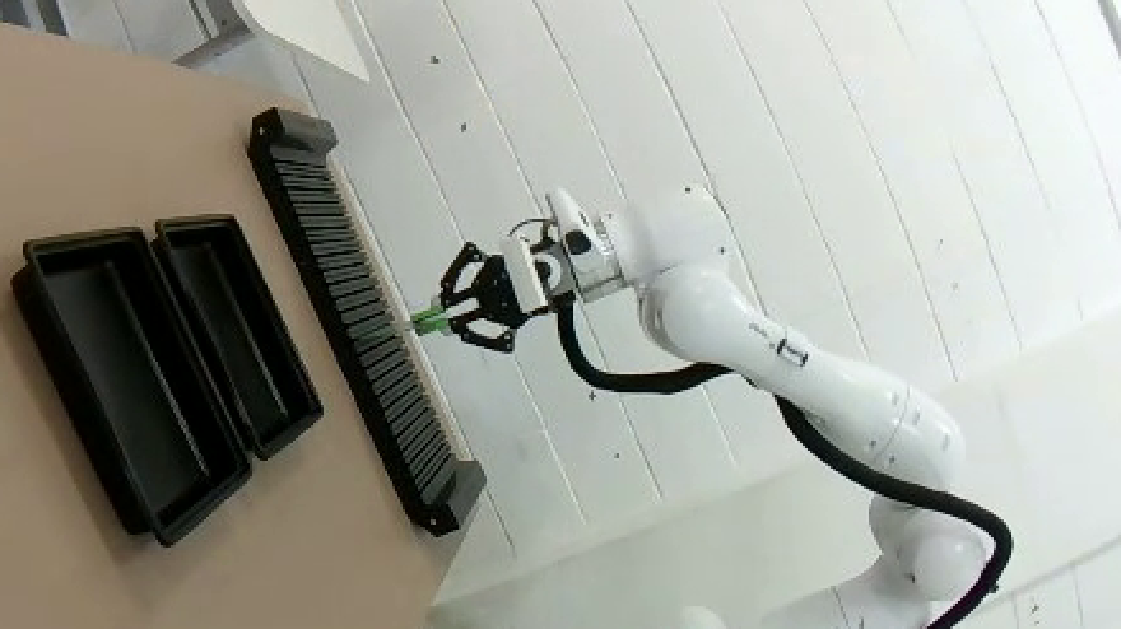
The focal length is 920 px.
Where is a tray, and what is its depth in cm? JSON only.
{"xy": [133, 380], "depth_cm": 57.3}
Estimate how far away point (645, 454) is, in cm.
210.0
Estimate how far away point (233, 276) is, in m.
0.749
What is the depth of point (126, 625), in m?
0.478
